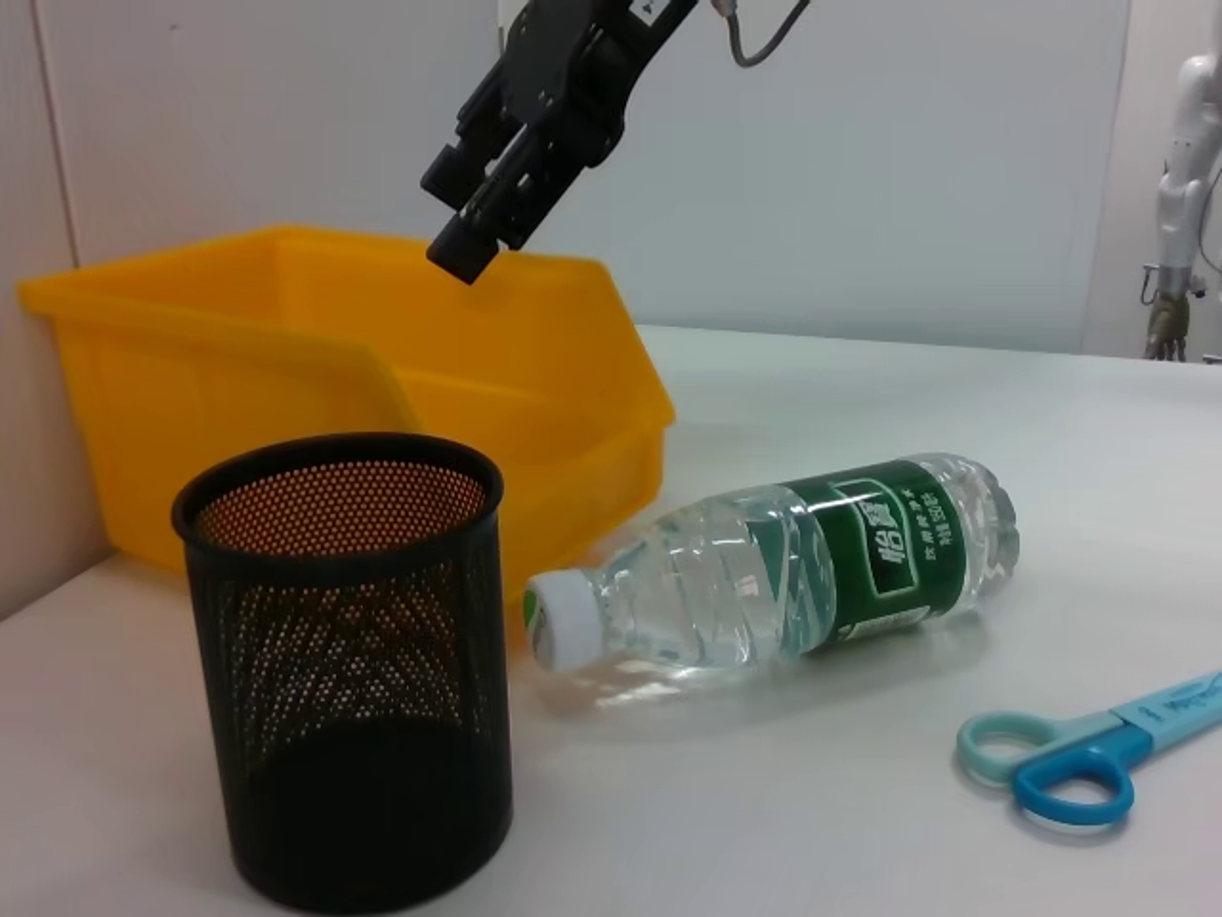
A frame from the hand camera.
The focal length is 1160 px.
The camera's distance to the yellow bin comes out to 41.5 cm.
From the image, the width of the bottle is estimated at 5.9 cm.
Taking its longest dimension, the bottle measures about 17.9 cm.
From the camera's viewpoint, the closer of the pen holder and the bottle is the pen holder.
